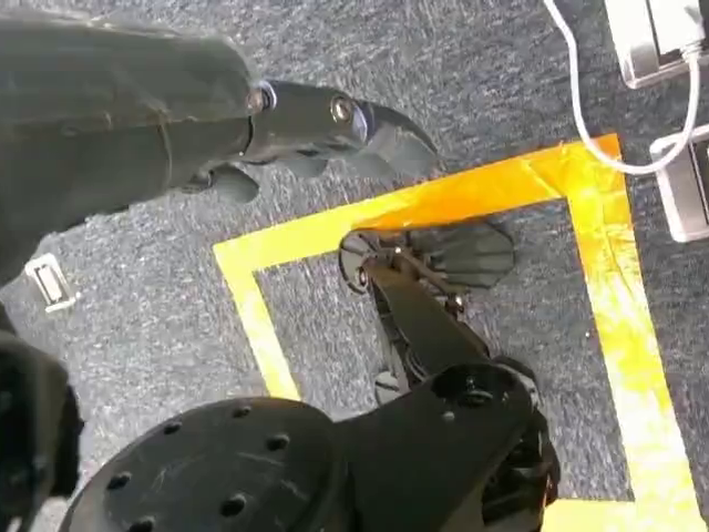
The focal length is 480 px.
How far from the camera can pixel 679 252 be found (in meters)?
0.461

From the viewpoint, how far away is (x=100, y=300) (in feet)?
2.059

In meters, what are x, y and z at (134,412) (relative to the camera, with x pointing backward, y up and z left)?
(-0.683, -0.219, 0.328)

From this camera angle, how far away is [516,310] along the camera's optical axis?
20.37 inches

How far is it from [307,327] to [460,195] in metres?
0.238

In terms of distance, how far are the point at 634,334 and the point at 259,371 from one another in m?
0.428

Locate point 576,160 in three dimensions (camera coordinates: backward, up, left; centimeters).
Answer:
(-46.1, 10.0, -20.9)

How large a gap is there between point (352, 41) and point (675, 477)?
1.863ft

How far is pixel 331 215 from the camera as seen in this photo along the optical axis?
535mm

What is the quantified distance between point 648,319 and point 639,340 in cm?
2.4

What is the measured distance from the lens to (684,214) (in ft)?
1.471

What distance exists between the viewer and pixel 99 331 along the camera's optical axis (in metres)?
0.645

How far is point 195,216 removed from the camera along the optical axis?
564 millimetres

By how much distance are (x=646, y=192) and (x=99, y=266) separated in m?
0.634

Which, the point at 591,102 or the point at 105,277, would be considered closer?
the point at 591,102

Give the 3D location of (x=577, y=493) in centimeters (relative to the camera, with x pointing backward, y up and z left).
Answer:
(-55.5, -26.1, -25.5)

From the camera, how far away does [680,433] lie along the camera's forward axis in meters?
0.509

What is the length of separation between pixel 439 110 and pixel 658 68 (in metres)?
0.186

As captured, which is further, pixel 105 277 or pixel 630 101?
pixel 105 277

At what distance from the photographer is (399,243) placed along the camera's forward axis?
1.708ft
